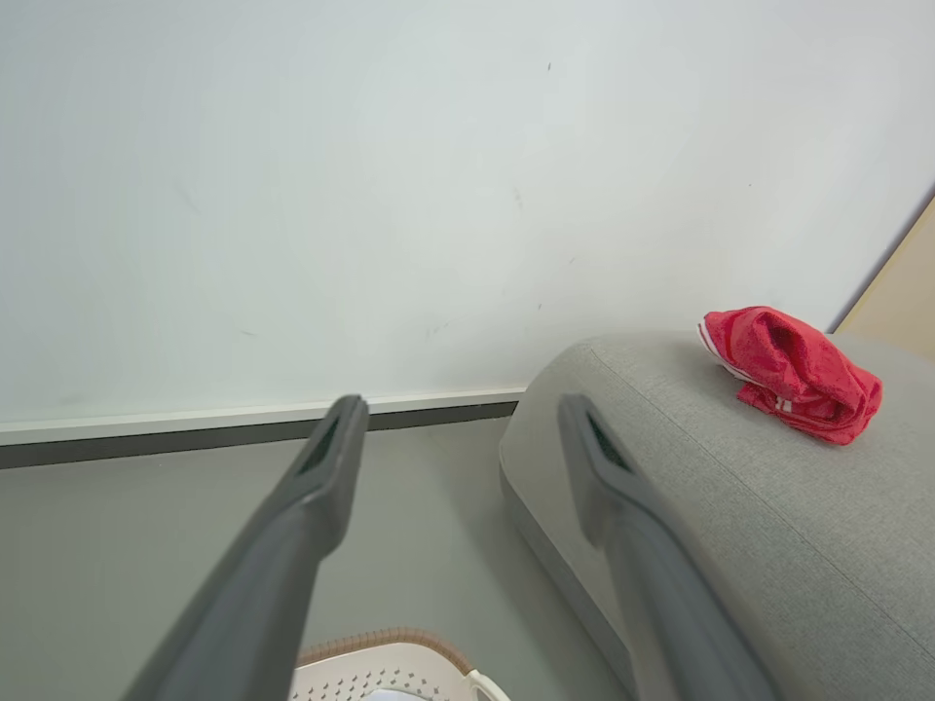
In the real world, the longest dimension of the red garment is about 184 mm.
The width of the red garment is 98 mm.
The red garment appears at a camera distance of 459 mm.
